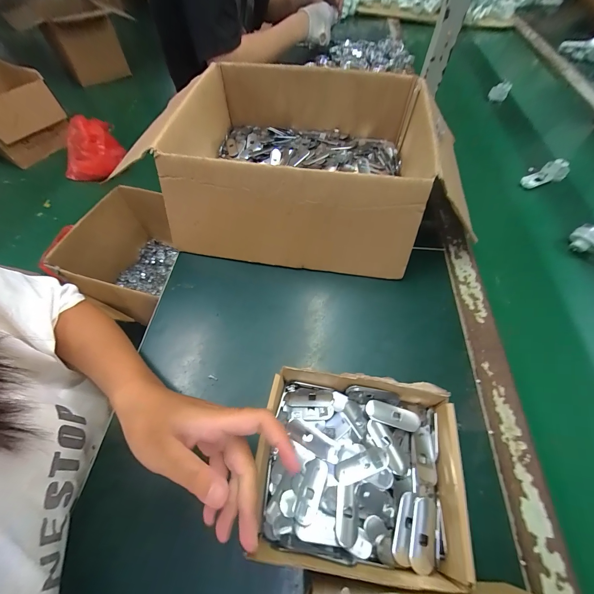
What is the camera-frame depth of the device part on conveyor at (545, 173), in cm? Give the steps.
Edge pixels: (519, 182), (569, 166)
Real size across the line of sight ~ 9.8 cm
Size in the image = sqrt((569 - 519)**2 + (182 - 166)**2) = 52 px
Focal length ~ 280 px
Depth = focal length * real size / size in the image = 280 * 9.8 / 52 = 52.8 cm
